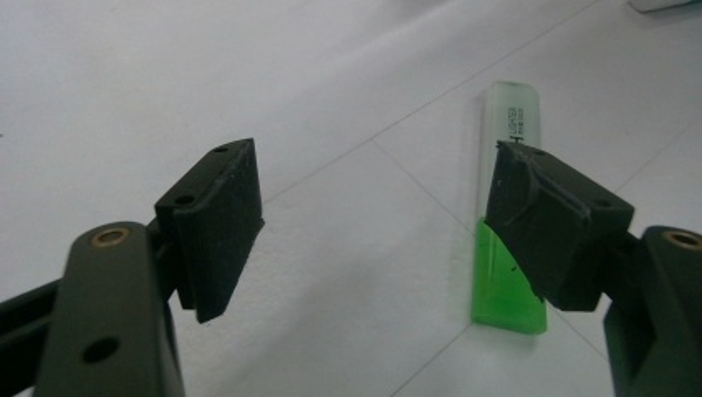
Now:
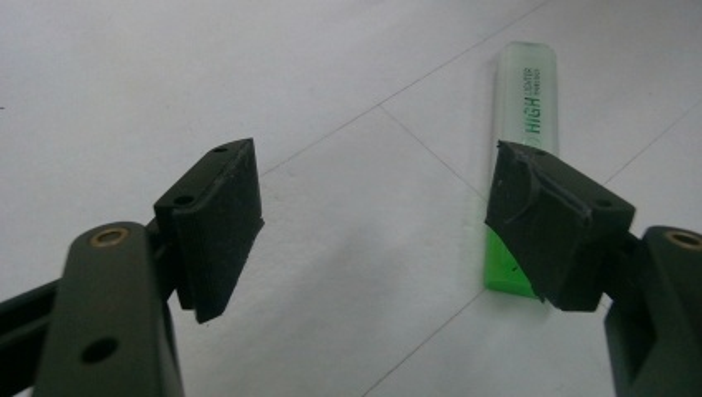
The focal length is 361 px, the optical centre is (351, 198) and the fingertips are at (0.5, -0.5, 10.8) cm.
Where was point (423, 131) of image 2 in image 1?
[413, 165]
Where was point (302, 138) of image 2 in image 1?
[297, 170]
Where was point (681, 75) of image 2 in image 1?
[655, 117]
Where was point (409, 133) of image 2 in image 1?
[400, 167]
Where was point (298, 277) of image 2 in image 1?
[292, 309]
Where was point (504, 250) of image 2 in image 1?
[490, 285]
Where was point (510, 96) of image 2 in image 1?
[496, 134]
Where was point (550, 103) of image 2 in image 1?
[533, 141]
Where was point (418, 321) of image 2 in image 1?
[407, 354]
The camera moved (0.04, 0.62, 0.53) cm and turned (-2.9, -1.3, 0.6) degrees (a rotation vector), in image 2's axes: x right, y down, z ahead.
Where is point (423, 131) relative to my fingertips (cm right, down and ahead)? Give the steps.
Same point in image 1: (413, 165)
Lens distortion: small
Corrected for the turn = (413, 165) rotated by (2.9, 1.3, -0.6) degrees = (421, 146)
Parallax in y = 146 - 131 = 15 px
Pixels from centre = 146 - 198 = -52 px
Depth = (focal length * move down - pixels from centre * move ahead) / parallax = (361 * 0.62 - (-52) * 0.53) / 15 = (223.82 - (-27.56)) / 15 = 251.38 / 15 = 16.8 cm
Right of the camera = (x - centre x) * depth / focal length = (423 - 351) * 16.8 / 361 = 3.4 cm
Down from the camera = (y - centre y) * depth / focal length = (131 - 198) * 16.8 / 361 = -3.1 cm
Offset = (right, down, depth) - fingertips = (3.4, -3.1, 16.8) - (0.5, -0.5, 10.8) = (2.9, -2.6, 6.0) cm
Between the fingers? no
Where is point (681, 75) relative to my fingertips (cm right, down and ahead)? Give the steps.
Same point in image 1: (655, 117)
Lens distortion: small
Corrected for the turn = (655, 117) rotated by (2.9, 1.3, -0.6) degrees = (672, 92)
Parallax in y = 92 - 75 = 17 px
Pixels from centre = 92 - 198 = -106 px
Depth = (focal length * move down - pixels from centre * move ahead) / parallax = (361 * 0.62 - (-106) * 0.53) / 17 = (223.82 - (-56.18)) / 17 = 280 / 17 = 16.5 cm
Right of the camera = (x - centre x) * depth / focal length = (681 - 351) * 16.5 / 361 = 15.1 cm
Down from the camera = (y - centre y) * depth / focal length = (75 - 198) * 16.5 / 361 = -5.6 cm
Offset = (right, down, depth) - fingertips = (15.1, -5.6, 16.5) - (0.5, -0.5, 10.8) = (14.6, -5.1, 5.7) cm
Between the fingers? no
